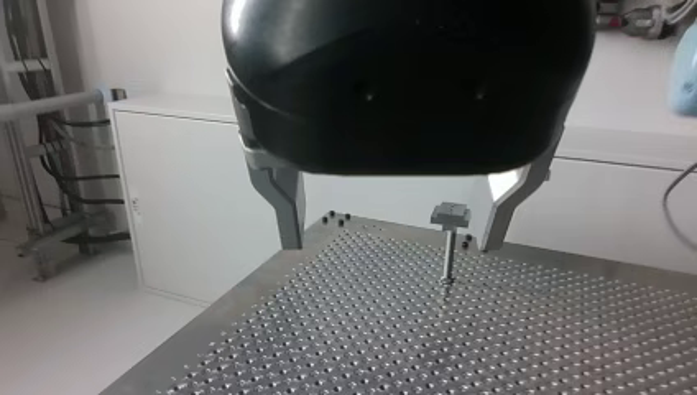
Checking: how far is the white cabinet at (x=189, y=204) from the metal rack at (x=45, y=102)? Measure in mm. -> 657 mm
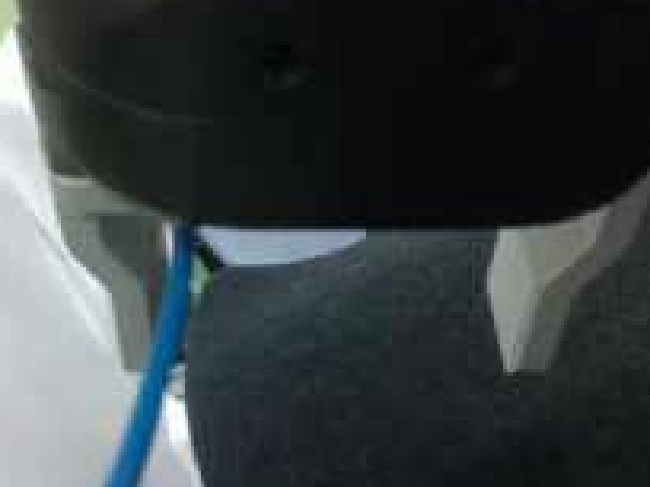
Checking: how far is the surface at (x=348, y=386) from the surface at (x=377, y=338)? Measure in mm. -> 42 mm
